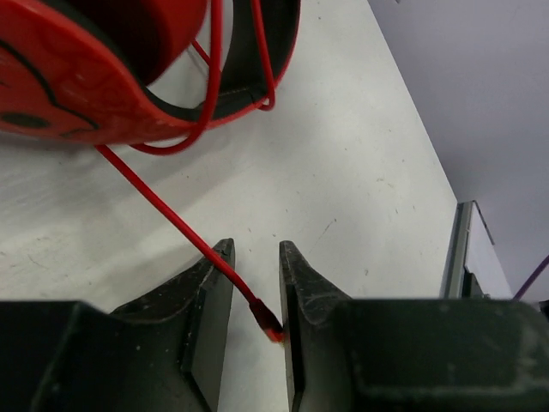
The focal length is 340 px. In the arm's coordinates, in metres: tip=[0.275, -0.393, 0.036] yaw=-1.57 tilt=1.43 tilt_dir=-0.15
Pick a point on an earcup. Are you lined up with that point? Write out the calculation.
Earcup: at (77, 86)
Spot straight below the gripper: (231, 255)
Gap right in the image ≈ -0.090 m
Gap up in the image ≈ -0.005 m (as if seen from straight overhead; perspective puts the point's pixel above the landing spot)
Image right, in the arm's axes = (cos(yaw), sin(yaw)) = (cos(-1.57), sin(-1.57)) = (0.001, -1.000)
Image up, in the arm's axes = (-sin(yaw), cos(yaw)) = (1.000, 0.001)
Move = gap right · image right + gap up · image up = -0.090 · (0.001, -1.000) + (-0.005) · (1.000, 0.001) = (-0.005, 0.090) m
New position = tip + move = (0.275, -0.393) + (-0.005, 0.090) = (0.270, -0.303) m
Length of the move = √((-0.005)² + 0.090²) = 0.090 m
Lined up (within 0.02 m)? 0.090 ≥ 0.02, so no
